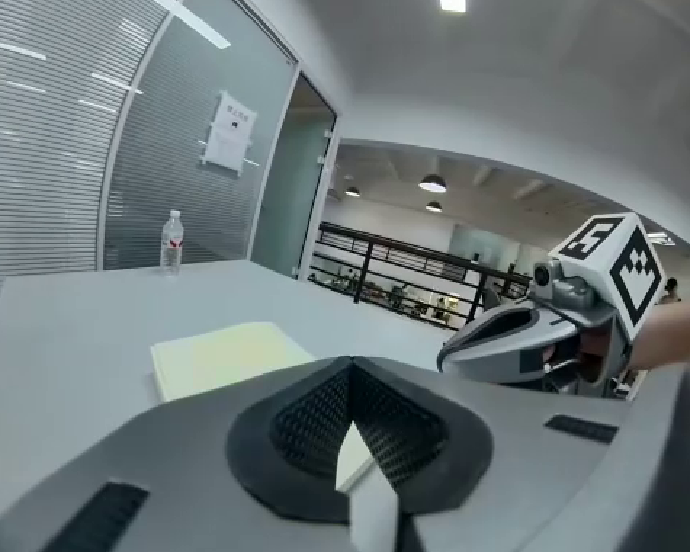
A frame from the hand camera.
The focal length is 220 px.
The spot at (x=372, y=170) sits 4.49 meters from the camera.
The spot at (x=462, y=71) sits 1.70 meters from the camera.
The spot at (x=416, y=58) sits 1.87 meters from the camera.
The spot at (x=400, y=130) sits 2.09 meters from the camera.
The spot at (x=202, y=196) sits 1.21 meters from the camera.
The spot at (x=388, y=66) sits 2.01 meters from the camera.
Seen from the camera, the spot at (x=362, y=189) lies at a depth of 4.63 meters.
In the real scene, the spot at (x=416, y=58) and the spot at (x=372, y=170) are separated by 2.66 meters, point to point.
